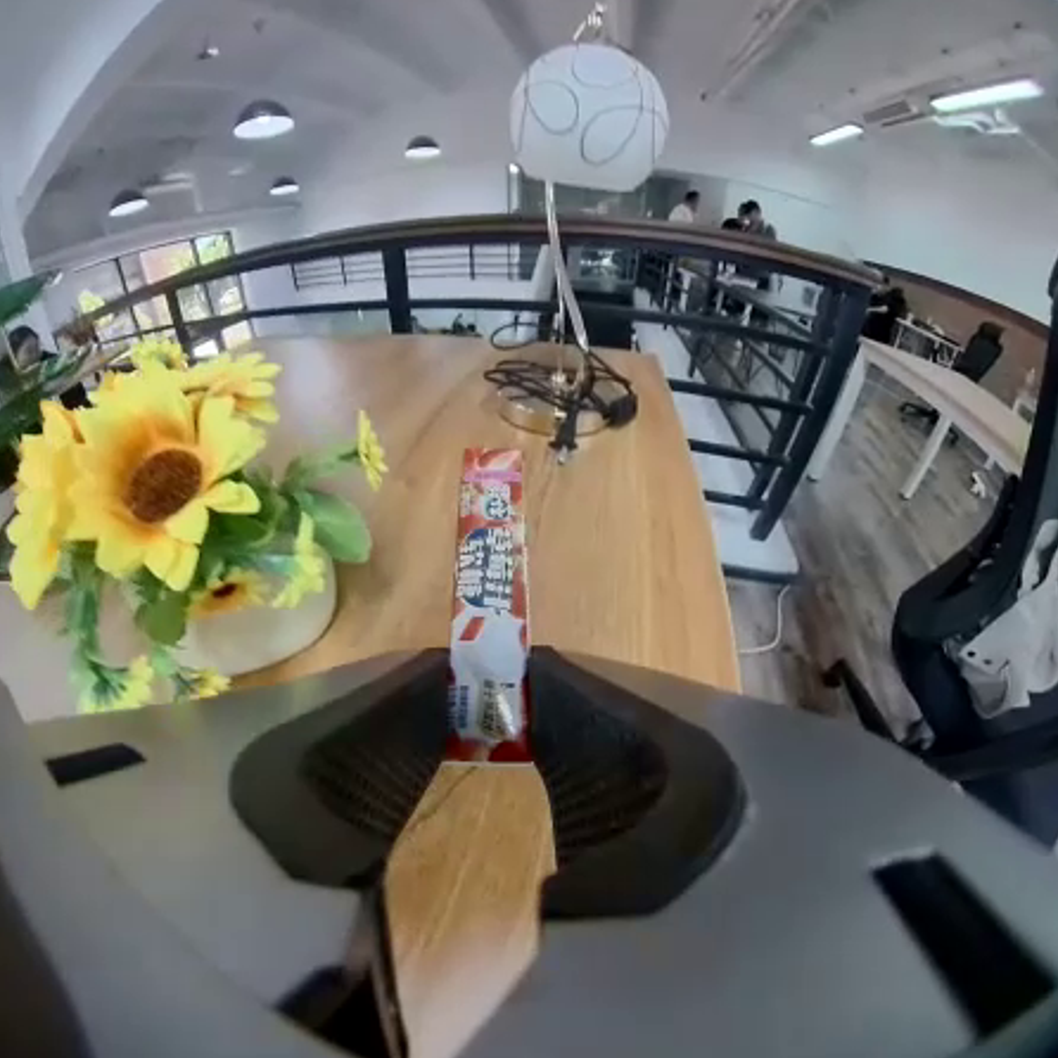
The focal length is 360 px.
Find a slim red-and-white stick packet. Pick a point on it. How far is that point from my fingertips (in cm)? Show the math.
Where the fingertips would meet: pixel (462, 646), depth ≈ 10.7 cm
Slim red-and-white stick packet: pixel (489, 558), depth ≈ 12.3 cm
Forward = object depth - fingertip depth = 12.3 - 10.7 = 1.6 cm
Right of the fingertips ≈ 0.9 cm
Down from the fingertips ≈ -2.5 cm
Total distance = √(forward² + right² + down²) = √(1.6² + 0.9² + (-2.5)²) = 3.1 cm
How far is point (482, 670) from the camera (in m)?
0.106
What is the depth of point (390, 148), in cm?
406.5
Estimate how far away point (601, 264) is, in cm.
503.3
